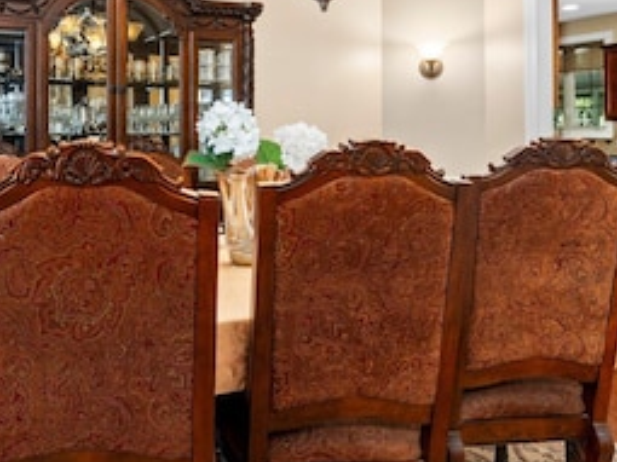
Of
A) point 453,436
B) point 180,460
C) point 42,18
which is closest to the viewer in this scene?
point 180,460

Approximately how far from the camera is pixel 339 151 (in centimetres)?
143

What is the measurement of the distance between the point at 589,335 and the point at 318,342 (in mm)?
807

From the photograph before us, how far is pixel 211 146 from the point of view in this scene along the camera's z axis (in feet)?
6.63

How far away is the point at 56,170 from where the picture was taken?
1143mm

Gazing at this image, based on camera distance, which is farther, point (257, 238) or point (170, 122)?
point (170, 122)

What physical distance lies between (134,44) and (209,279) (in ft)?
8.50

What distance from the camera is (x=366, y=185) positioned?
145 centimetres

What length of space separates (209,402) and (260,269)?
0.90 ft

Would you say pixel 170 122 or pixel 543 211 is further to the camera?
pixel 170 122

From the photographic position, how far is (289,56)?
14.7 feet

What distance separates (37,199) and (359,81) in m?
3.79

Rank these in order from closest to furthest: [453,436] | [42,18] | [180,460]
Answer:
[180,460] → [453,436] → [42,18]

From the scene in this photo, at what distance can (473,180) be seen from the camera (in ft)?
5.48

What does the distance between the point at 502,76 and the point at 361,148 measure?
3.34 m

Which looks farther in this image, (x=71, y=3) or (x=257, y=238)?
(x=71, y=3)

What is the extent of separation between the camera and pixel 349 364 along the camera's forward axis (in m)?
1.55

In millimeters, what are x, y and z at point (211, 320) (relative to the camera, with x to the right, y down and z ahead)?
(-185, 162, 1297)

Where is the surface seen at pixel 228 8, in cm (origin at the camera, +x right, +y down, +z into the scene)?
(-44, -121, 373)

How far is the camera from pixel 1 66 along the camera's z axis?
3225 mm

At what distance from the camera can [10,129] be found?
327 centimetres

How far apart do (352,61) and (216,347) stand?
11.8 feet

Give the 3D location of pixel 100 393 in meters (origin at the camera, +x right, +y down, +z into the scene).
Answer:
(-0.38, 0.29, 1.26)
